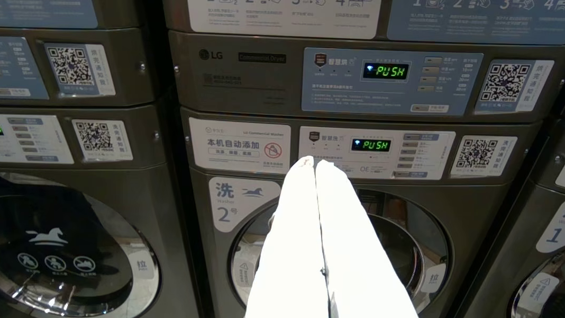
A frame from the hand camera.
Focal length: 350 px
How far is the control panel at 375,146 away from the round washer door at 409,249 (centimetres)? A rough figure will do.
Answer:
Approx. 31 cm.
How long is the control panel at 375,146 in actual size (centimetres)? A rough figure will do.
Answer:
Approx. 28 cm.
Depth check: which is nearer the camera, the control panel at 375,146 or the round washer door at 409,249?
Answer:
The control panel.
